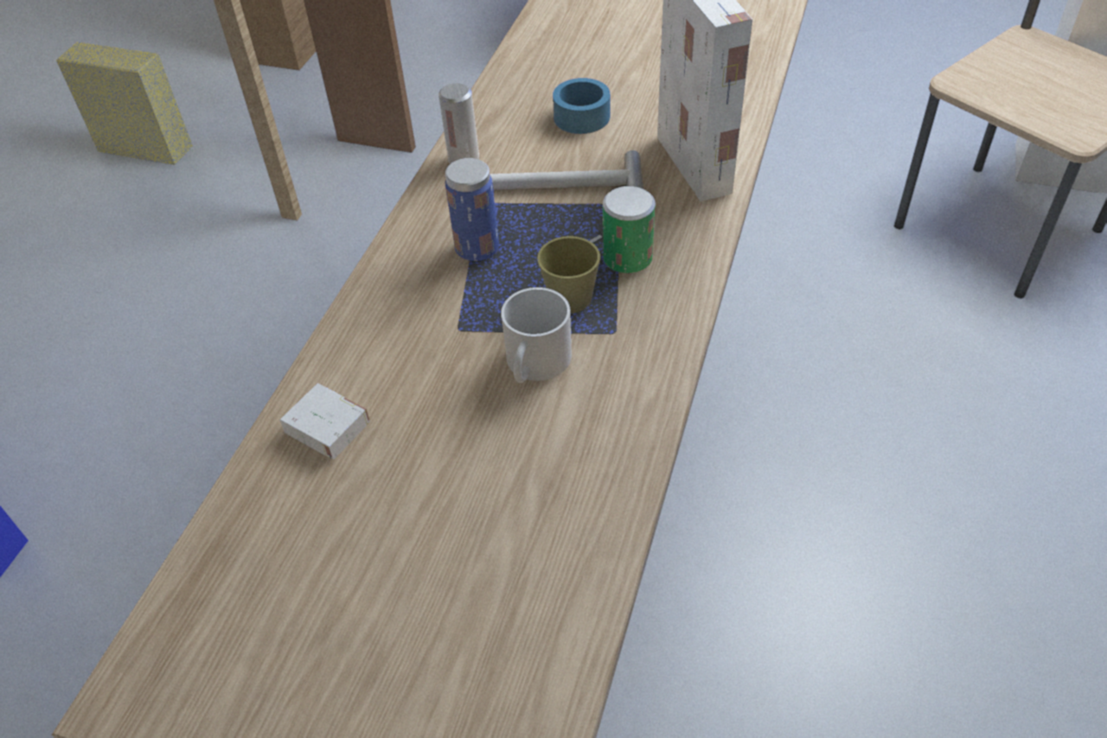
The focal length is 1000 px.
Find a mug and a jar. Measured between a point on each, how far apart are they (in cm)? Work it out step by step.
Mug: at (540, 348), depth ≈ 129.5 cm
Jar: at (471, 209), depth ≈ 142.7 cm
Gap across the image ≈ 22.5 cm
Depth gap = 142.7 - 129.5 = 13.2 cm
Distance = sqrt(gap across the image^2 + depth gap^2) = sqrt(22.5^2 + 13.2^2) = 26.1 cm
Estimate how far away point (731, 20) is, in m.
1.366
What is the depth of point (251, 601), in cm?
113.7
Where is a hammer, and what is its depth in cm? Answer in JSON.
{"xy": [575, 177], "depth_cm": 159.9}
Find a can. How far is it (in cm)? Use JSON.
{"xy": [458, 122], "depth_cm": 159.3}
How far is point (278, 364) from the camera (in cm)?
255.1
